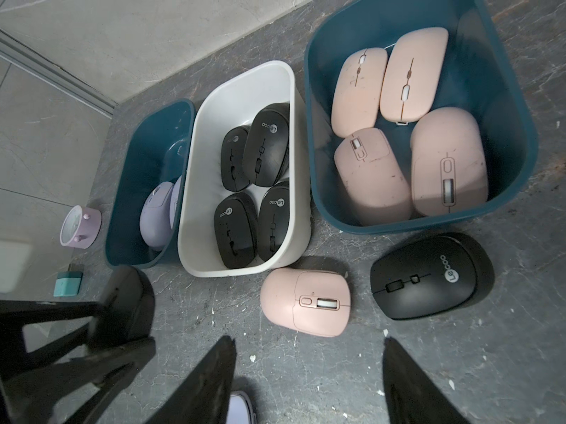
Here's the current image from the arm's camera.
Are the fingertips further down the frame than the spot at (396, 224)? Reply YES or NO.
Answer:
YES.
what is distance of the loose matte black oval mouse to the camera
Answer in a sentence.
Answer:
The camera is 7.6 in from the loose matte black oval mouse.
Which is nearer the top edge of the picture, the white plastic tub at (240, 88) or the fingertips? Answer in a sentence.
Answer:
The white plastic tub at (240, 88) is closer to the top edge than the fingertips.
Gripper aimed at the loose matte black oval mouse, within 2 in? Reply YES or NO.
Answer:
NO
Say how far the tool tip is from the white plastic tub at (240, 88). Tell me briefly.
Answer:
About 12.9 in straight-line.
